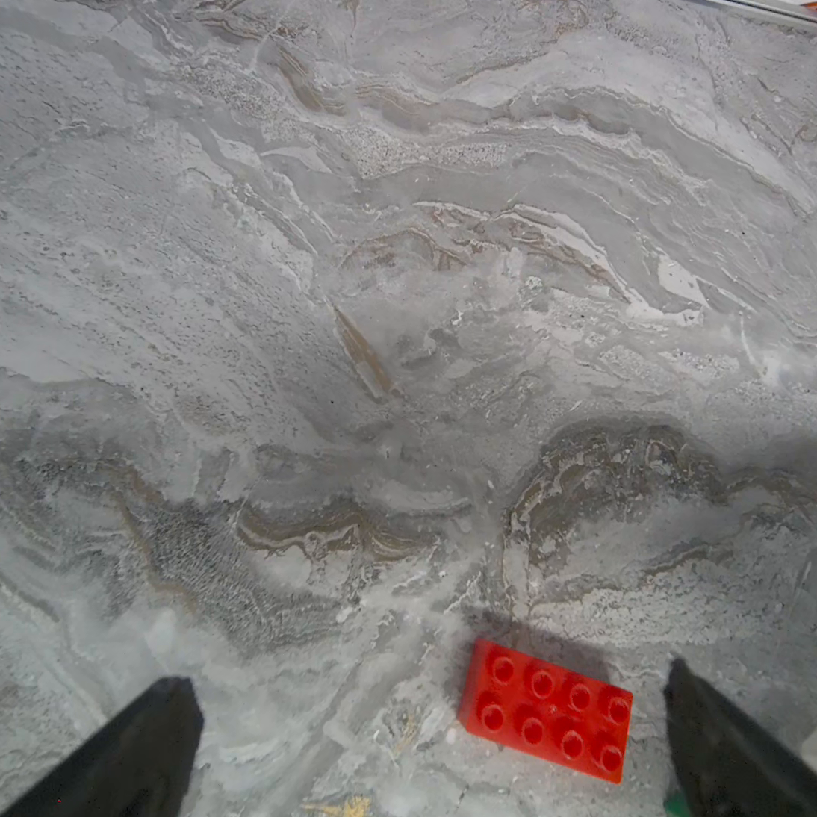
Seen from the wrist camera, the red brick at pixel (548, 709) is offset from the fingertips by five centimetres to the right.
